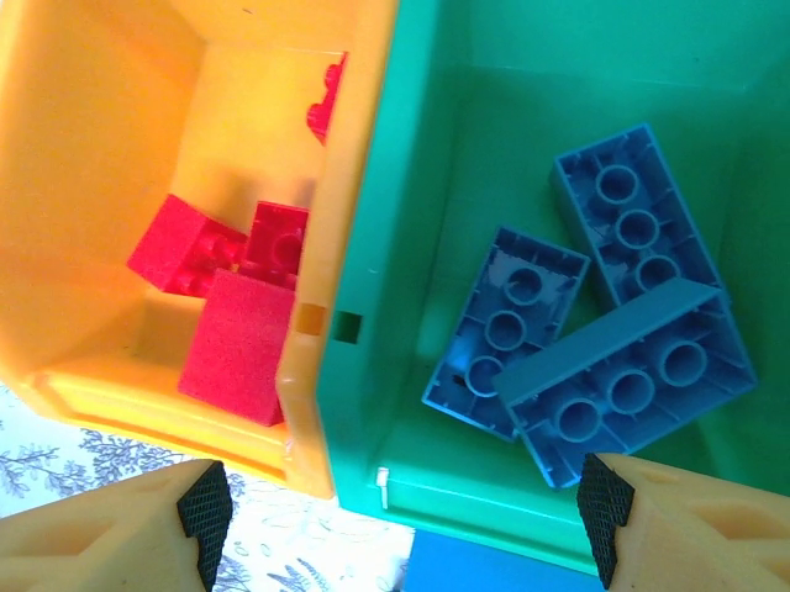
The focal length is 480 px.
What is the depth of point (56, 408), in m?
0.167
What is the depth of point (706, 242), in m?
0.167
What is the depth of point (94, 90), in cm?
17.2
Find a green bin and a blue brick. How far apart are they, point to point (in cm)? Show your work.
Green bin: at (503, 85), depth: about 18.8 cm
Blue brick: at (516, 308), depth: about 16.1 cm
Gap in the image plane: about 8.7 cm
Depth gap = 18.8 - 16.1 = 2.7 cm
Distance = sqrt(gap in the image plane^2 + depth gap^2) = sqrt(8.7^2 + 2.7^2) = 9.1 cm
